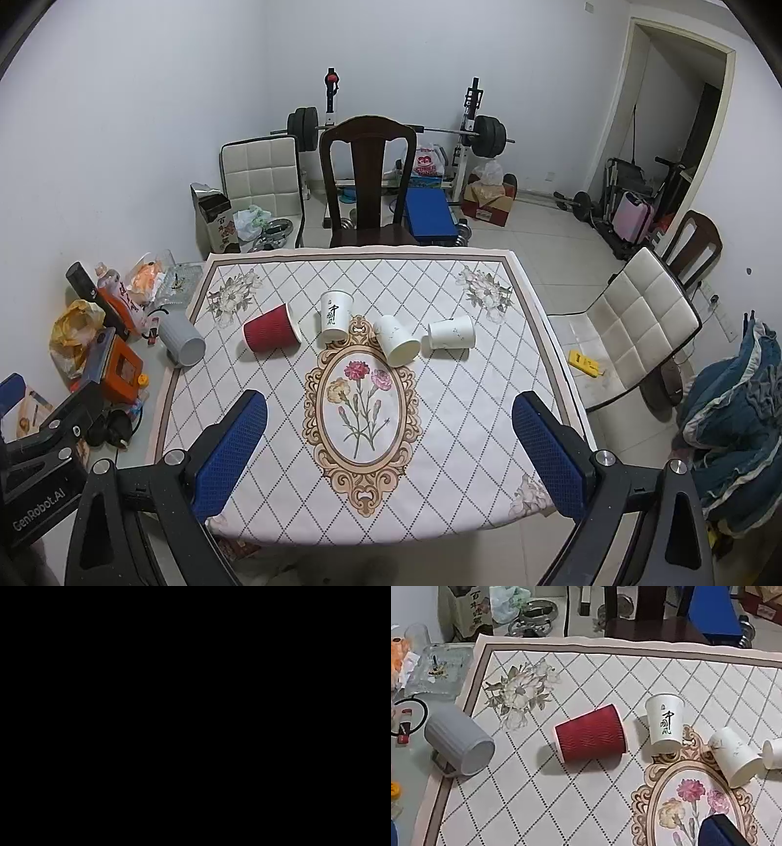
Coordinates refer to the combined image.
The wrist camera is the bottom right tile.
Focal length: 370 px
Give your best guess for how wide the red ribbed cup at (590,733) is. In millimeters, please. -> 105
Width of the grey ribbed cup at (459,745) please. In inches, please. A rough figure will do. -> 3
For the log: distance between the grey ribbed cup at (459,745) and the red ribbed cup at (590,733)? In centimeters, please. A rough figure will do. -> 20
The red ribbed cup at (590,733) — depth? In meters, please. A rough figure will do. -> 0.57
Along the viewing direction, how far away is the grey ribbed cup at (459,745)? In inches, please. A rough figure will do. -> 22
